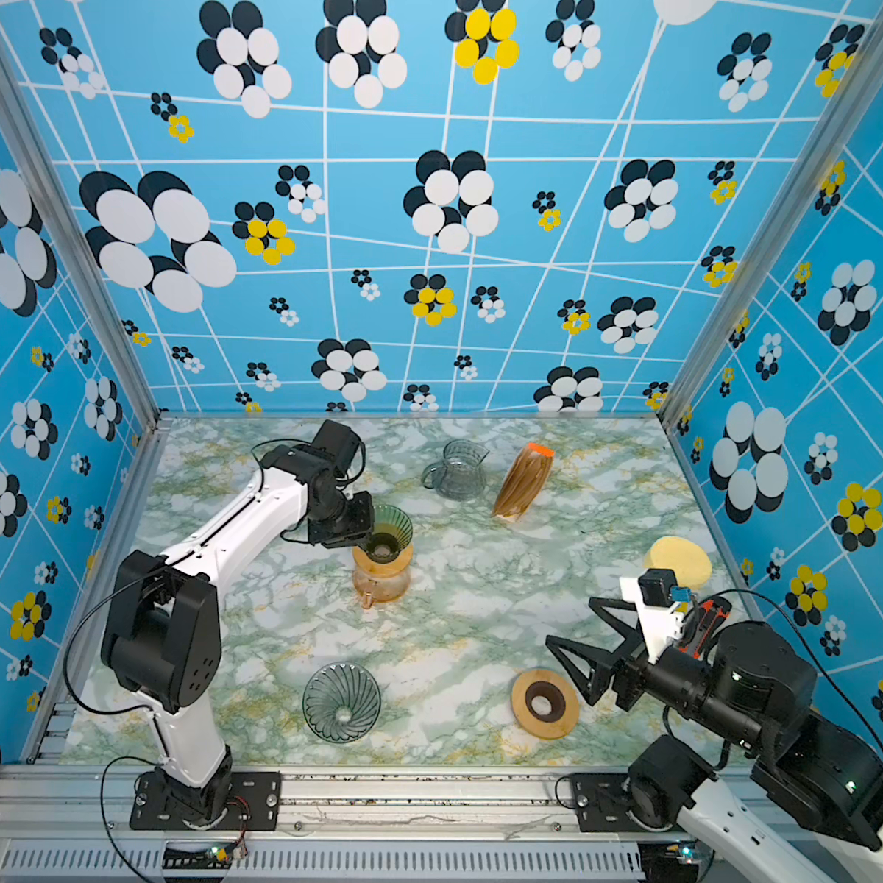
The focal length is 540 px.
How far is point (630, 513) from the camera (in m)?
1.063
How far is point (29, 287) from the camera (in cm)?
85.8
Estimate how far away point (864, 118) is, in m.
0.768
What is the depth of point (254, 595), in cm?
95.8
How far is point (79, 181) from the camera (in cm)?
87.6
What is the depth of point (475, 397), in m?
1.246
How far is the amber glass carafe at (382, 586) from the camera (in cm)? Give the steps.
Endpoints: (354, 586), (409, 586)
Actual size ≈ 9.8 cm
Apparent size = 409 - 354 = 55 px
Depth = focal length * actual size / apparent size = 540 * 9.8 / 55 = 96.2 cm
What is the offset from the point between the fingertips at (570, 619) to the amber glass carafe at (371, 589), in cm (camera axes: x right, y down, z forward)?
-24.3, 3.5, 30.5
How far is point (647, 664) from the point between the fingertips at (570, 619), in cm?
10.3
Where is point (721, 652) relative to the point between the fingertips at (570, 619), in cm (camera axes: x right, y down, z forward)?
7.2, -2.1, -17.2
